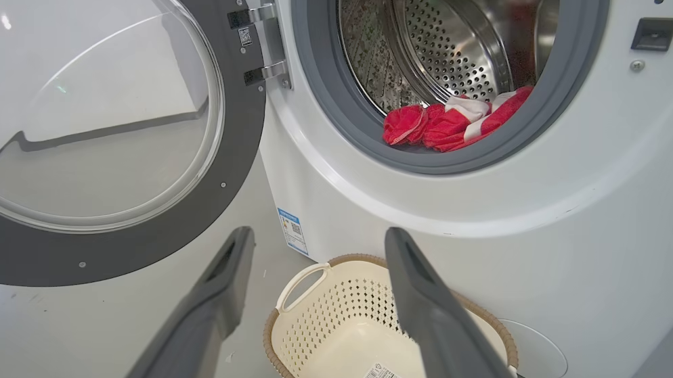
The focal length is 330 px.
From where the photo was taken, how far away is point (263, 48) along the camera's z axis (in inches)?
17.33

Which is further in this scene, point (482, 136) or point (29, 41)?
point (482, 136)

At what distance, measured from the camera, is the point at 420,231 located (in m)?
0.445

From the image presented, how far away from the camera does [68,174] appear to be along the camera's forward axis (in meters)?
0.328

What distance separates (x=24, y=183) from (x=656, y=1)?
54.1 centimetres

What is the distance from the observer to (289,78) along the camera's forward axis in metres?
0.477

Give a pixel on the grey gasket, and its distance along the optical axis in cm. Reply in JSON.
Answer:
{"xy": [315, 74], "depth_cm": 44.9}

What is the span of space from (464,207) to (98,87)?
17.02 inches

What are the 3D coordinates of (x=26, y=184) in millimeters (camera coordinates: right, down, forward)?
(-313, -4, 298)

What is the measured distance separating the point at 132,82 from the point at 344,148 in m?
0.284

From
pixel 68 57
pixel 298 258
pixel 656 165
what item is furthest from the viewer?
pixel 298 258

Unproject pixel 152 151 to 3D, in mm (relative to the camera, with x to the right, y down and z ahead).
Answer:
(-230, -47, 388)

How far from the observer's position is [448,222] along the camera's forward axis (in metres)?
0.427

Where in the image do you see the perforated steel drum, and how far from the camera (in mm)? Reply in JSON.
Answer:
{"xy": [451, 41], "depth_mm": 648}

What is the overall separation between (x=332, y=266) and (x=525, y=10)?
0.530m

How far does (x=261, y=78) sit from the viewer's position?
1.492ft

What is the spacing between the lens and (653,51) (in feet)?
0.765

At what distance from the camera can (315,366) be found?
51.8cm

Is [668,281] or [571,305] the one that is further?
[571,305]
